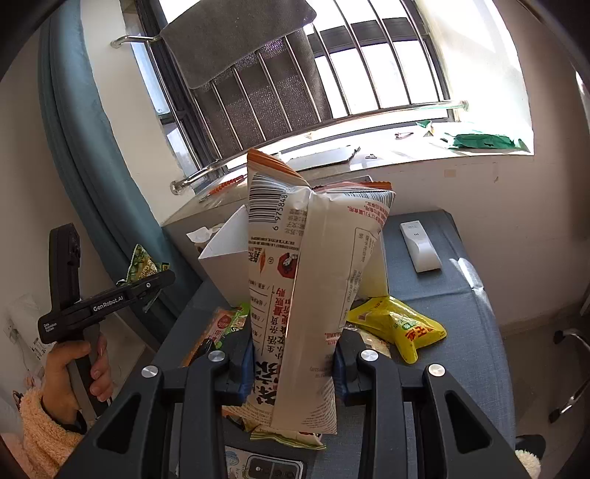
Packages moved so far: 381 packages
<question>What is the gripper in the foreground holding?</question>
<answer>A tall snack bag</answer>
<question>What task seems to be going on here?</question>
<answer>Picking up and moving packaged snacks</answer>
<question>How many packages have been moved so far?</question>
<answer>So far, 381 packages have been moved.</answer>
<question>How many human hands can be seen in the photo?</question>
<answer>One</answer>
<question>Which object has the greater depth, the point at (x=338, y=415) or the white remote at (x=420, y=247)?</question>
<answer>the white remote at (x=420, y=247)</answer>
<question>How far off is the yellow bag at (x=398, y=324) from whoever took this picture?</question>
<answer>24.6 cm</answer>
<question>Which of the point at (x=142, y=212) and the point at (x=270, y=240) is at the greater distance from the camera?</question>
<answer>the point at (x=142, y=212)</answer>
